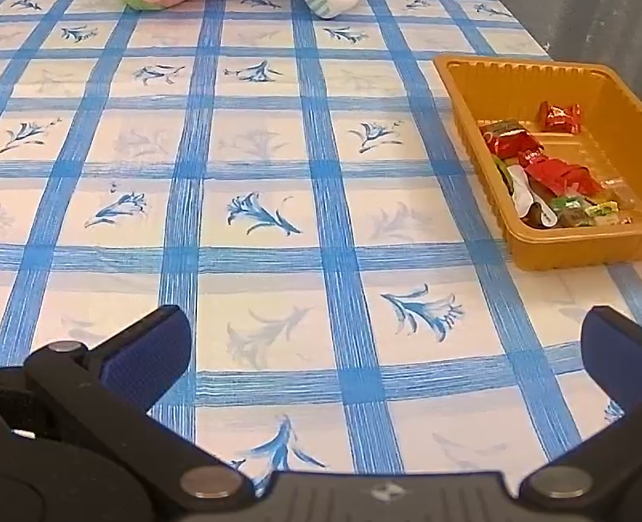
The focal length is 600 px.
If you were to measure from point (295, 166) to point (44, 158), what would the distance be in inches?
9.35

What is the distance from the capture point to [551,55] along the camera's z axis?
1.11 m

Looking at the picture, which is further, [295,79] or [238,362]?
[295,79]

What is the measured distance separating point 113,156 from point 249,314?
0.22 meters

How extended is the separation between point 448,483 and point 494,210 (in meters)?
0.45

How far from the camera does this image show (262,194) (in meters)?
0.50

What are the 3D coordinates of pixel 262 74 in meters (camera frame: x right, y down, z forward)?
(-0.066, -0.202, 0.632)

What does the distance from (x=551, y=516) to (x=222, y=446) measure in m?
0.31

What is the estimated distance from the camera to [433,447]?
1.139 ft

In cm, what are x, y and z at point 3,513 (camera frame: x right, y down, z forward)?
(-3.6, 2.9, 5.6)

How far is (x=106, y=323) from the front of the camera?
39.4 cm

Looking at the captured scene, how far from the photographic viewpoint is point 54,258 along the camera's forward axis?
0.43 metres

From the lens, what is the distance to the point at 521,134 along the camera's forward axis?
54.0cm

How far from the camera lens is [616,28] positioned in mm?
1140

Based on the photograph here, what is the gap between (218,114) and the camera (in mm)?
577

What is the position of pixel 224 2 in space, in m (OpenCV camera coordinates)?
(-0.141, -0.355, 0.774)

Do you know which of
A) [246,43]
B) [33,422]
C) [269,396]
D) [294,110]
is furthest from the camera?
[246,43]

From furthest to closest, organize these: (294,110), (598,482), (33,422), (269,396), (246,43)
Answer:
(246,43), (294,110), (269,396), (33,422), (598,482)

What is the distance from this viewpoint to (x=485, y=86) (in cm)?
58.0

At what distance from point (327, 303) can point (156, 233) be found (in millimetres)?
147

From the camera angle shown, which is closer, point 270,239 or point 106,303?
point 106,303

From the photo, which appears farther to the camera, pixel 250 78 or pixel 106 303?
pixel 250 78

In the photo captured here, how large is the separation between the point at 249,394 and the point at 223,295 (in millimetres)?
83
